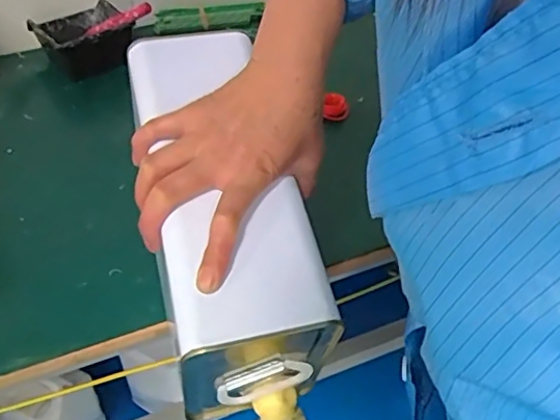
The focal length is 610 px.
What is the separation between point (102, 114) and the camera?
2.604 feet

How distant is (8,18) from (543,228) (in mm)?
966

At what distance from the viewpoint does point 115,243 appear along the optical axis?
0.610 metres

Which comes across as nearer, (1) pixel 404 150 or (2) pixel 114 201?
(1) pixel 404 150

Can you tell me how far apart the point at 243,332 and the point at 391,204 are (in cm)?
17.0

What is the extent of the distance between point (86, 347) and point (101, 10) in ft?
1.994

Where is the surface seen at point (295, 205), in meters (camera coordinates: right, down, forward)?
(0.011, -0.003, 0.422)

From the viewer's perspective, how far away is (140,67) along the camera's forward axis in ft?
1.599

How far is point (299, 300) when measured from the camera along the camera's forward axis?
0.385 meters

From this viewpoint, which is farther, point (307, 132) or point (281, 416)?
point (281, 416)

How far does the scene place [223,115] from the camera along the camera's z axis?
413 millimetres

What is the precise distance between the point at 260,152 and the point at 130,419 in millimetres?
968

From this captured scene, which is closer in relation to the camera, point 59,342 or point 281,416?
point 281,416

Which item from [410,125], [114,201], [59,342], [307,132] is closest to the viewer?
[410,125]

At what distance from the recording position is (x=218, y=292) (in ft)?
1.256

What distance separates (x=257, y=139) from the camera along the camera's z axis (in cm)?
40.6

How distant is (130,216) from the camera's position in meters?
0.638

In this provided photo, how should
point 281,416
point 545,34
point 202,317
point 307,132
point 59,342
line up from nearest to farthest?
1. point 545,34
2. point 202,317
3. point 307,132
4. point 281,416
5. point 59,342

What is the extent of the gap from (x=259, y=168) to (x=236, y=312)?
0.314 ft

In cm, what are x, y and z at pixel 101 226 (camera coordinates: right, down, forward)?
(-18.5, 1.7, 63.2)

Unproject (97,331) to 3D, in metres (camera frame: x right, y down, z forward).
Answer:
(-0.158, 0.105, 0.529)

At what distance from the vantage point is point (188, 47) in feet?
1.620

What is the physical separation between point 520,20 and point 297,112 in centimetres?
25.8
